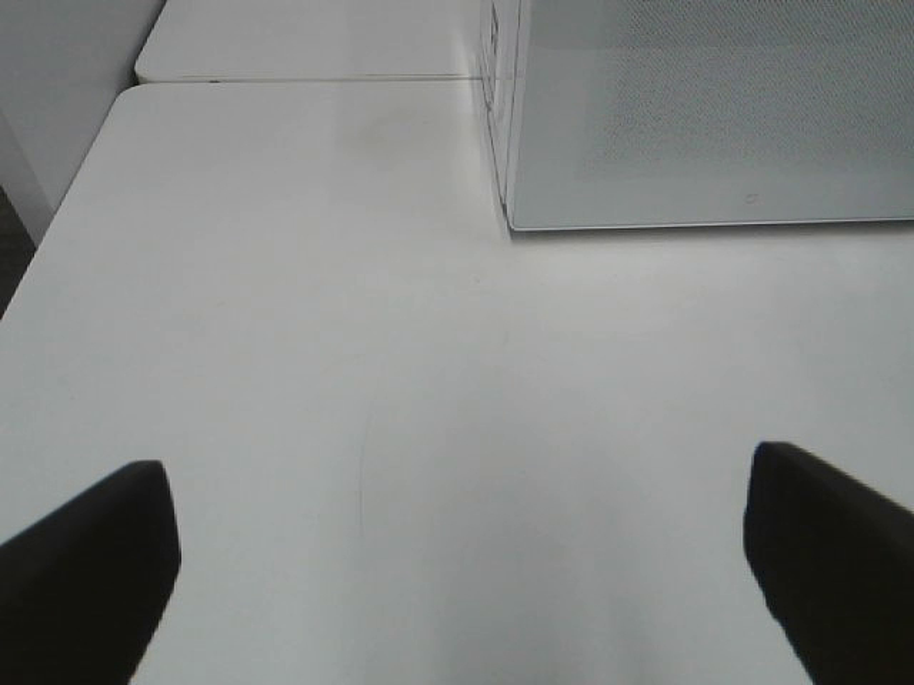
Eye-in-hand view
1. In this wrist-cam shot, is the microwave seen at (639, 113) on the left or the right side of the fingers?
A: left B: right
B: right
2. How far must you still advance to be level with the microwave?
A: 741 millimeters B: 378 millimeters
B: 378 millimeters
